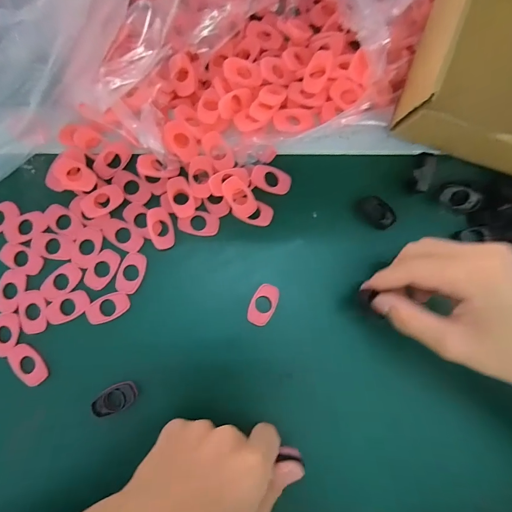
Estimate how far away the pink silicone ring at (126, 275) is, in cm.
24.3
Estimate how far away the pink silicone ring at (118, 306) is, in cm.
24.0
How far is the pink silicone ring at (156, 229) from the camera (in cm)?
24.6
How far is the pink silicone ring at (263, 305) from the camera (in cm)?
24.2
